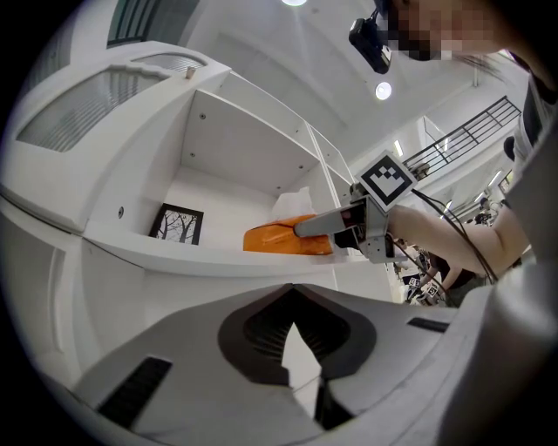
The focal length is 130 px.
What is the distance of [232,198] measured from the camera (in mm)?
411

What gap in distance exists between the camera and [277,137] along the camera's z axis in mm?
310

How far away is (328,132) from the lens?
3019 millimetres

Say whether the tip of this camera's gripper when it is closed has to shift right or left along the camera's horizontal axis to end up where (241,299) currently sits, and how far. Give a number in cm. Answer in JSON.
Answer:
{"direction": "left", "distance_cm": 3.6}

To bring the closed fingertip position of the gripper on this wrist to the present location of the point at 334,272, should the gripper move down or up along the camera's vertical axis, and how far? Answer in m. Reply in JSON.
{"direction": "down", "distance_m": 0.186}

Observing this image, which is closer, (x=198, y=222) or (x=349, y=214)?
(x=349, y=214)

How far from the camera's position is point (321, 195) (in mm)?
365

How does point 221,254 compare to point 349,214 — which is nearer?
point 221,254

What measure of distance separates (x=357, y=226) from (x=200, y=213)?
36.7cm

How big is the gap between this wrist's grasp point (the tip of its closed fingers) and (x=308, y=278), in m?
0.430

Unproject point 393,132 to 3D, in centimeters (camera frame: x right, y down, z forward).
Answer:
(318.0, -260.4, 268.1)

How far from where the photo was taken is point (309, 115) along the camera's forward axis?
261.7 cm

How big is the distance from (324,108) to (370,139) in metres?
1.654

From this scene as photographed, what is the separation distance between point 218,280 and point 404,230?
40.6cm

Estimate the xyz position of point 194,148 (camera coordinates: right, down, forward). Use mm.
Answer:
(-243, -204, 293)

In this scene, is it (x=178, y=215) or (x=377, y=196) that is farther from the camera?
(x=178, y=215)

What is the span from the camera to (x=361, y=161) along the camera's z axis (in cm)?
355.8

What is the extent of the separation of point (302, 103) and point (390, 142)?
2817 mm

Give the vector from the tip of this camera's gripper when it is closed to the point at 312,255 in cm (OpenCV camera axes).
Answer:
(3.7, -0.2, 8.8)

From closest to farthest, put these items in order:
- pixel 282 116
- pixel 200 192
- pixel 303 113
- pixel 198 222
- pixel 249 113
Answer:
pixel 249 113 < pixel 198 222 < pixel 200 192 < pixel 282 116 < pixel 303 113

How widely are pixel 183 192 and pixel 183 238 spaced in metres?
0.143

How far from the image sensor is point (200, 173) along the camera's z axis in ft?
1.198

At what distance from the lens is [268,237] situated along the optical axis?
21.6 centimetres

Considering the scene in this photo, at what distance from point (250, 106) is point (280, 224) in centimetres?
54.3

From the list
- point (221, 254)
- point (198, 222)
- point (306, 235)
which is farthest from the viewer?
point (198, 222)

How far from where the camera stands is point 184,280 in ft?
0.839

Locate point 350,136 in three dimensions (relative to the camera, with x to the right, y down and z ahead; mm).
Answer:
(1833, -2387, 3018)
